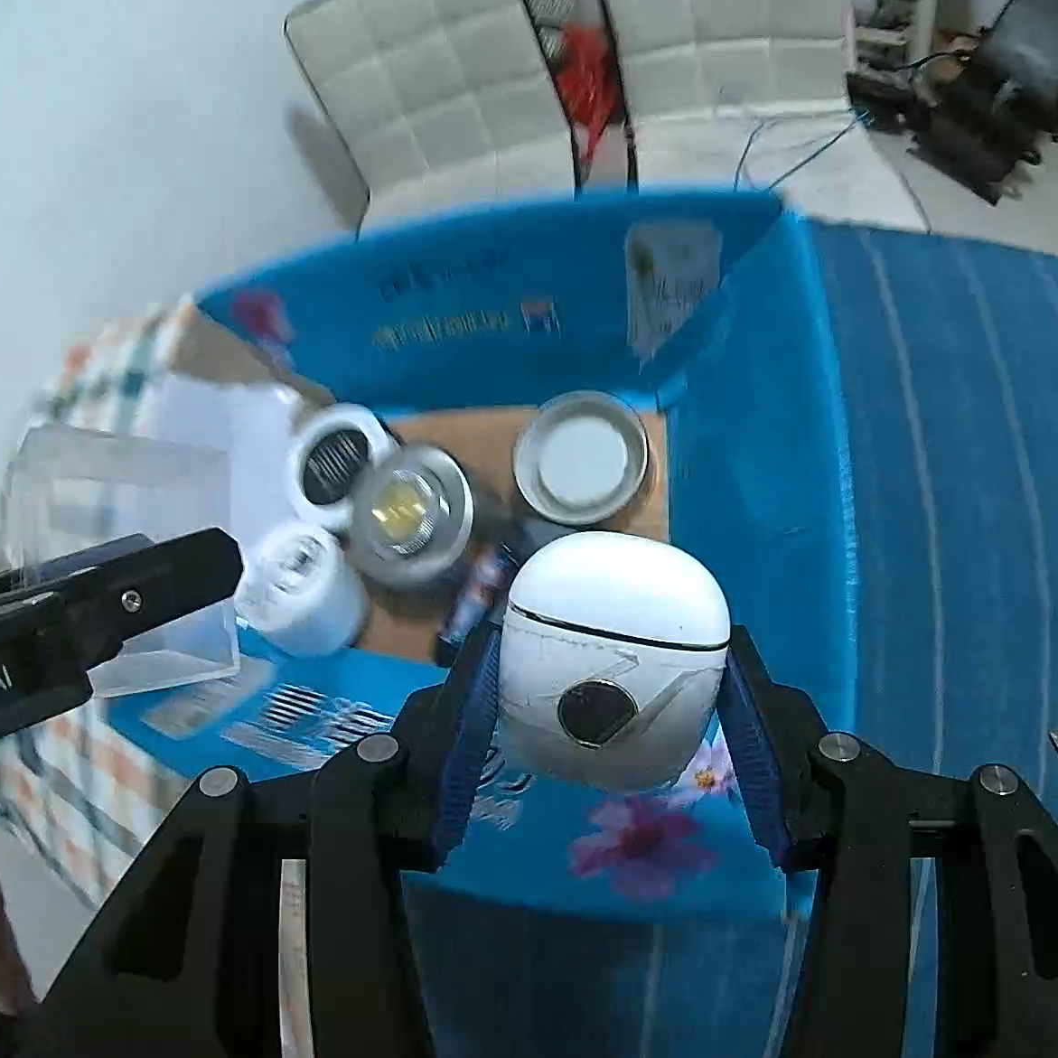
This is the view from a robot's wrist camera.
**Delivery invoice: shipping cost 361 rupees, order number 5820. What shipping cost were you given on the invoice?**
The shipping cost is 361 rupees.

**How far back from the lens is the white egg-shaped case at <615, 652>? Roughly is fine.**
4 in

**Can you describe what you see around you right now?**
I'm holding a small white rounded case between my gripper's fingers, above an open blue box with several round objects inside. The box is on a blue striped cloth, with a clear plastic container and a checked cloth on the left. Pale padded chairs stand against the background.

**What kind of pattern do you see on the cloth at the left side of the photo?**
It has a checked pattern.

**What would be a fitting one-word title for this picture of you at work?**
Gripping

